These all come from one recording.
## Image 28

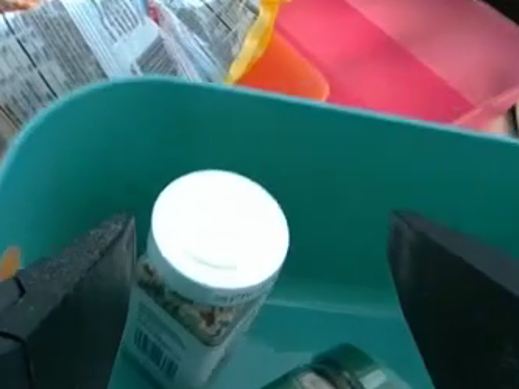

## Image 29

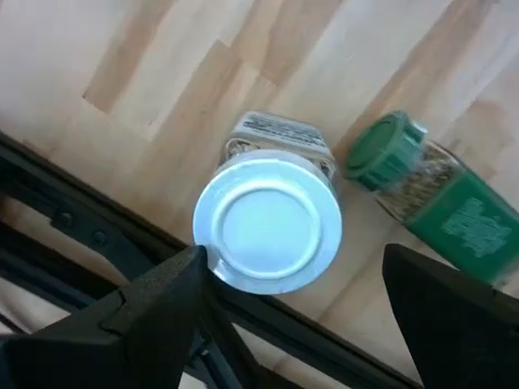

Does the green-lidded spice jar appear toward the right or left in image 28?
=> right
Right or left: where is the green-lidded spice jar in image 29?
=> right
